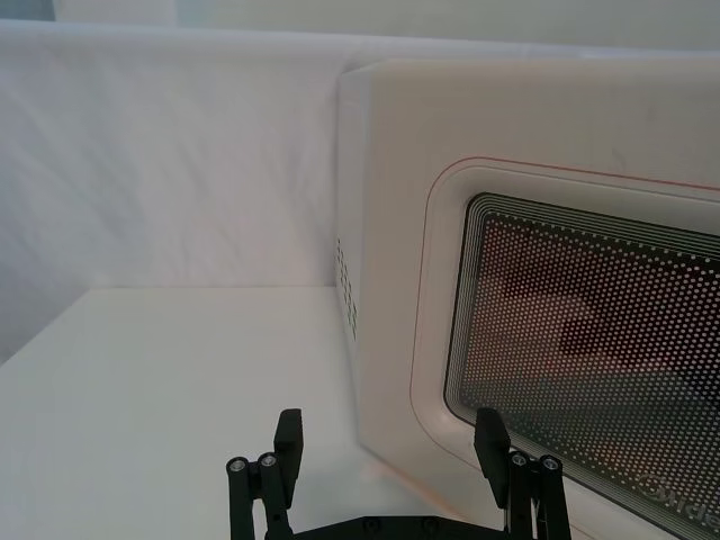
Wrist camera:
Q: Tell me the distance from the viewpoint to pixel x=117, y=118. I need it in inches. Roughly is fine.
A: 19
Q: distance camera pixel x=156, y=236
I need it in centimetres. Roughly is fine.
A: 54
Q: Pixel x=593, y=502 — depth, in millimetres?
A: 206
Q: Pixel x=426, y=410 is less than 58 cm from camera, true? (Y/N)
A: Y.
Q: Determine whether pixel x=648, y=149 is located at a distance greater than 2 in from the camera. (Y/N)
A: Y.
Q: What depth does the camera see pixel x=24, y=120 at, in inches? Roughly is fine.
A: 19
